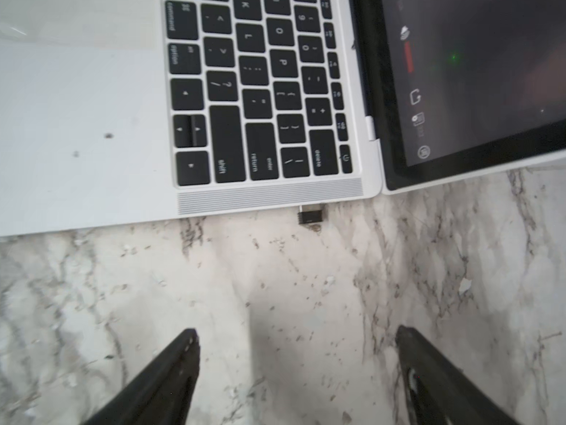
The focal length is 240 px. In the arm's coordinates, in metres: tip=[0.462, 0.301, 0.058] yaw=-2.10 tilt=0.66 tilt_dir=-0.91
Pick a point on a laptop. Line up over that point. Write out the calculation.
Laptop: at (56, 139)
Where the gripper would land: (272, 313)
Error right in the picture ≈ -0.107 m
Error up in the picture ≈ 0.080 m
Picture right, in the arm's axes = (cos(yaw), sin(yaw)) = (cos(-2.10), sin(-2.10)) = (-0.505, -0.863)
Picture up, in the arm's axes = (-sin(yaw), cos(yaw)) = (0.863, -0.505)
Move = error right × picture right + error up × picture up = -0.107 × (-0.505, -0.863) + 0.080 × (0.863, -0.505) = (0.123, 0.052) m
New position = tip + move = (0.462, 0.301) + (0.123, 0.052) = (0.585, 0.353) m
Length of the move = √(0.123² + 0.052²) = 0.134 m
Lined up already (within 0.02 m)? 0.134 ≥ 0.02, so no
